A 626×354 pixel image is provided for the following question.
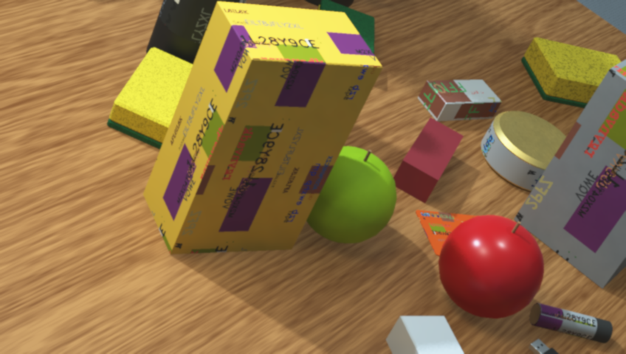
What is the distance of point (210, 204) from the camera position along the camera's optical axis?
825mm

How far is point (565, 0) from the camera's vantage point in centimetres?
146.0

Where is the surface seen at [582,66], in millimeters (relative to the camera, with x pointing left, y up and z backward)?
(-285, 117, -1256)

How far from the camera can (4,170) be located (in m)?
0.847

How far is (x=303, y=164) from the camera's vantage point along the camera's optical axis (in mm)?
835

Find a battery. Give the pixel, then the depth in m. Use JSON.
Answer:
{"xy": [571, 323], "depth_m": 0.935}

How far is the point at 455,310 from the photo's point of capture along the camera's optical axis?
91.7 centimetres

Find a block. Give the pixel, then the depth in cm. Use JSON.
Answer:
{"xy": [427, 160], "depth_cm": 101.4}

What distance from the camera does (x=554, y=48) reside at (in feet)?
4.151

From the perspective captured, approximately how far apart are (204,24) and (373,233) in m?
0.232

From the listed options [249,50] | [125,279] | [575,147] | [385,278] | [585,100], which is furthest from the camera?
[585,100]

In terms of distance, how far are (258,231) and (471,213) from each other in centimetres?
23.9

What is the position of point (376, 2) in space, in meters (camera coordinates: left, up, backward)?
(-0.067, 0.186, -1.265)

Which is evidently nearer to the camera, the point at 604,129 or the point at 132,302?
the point at 132,302

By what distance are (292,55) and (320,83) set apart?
31mm

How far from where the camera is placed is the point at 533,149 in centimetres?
108.0

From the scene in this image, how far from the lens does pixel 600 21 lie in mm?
1450

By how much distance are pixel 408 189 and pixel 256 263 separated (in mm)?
193

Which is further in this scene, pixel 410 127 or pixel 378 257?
pixel 410 127
